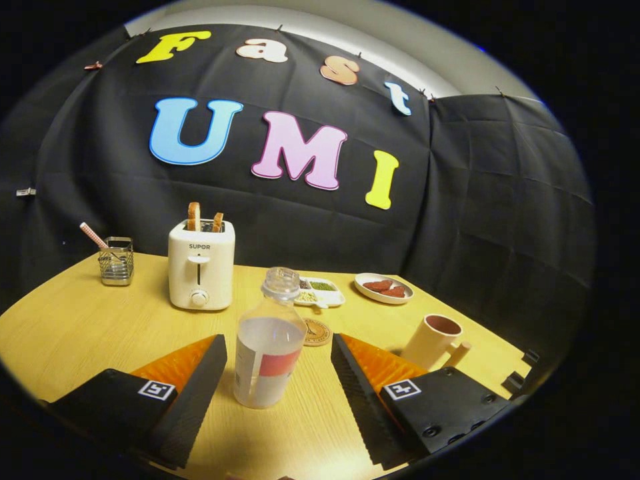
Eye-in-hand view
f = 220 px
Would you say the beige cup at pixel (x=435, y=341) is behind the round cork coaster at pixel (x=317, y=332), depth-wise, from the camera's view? no
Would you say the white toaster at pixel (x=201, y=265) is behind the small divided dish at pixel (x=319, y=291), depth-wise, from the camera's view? no
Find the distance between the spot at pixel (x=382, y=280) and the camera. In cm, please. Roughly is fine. 72 cm
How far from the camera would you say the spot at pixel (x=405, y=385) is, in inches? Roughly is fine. 3 in
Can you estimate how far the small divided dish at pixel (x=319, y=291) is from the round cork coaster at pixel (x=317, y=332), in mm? 191 mm
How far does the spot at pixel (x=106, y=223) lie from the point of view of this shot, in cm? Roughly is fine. 46 cm
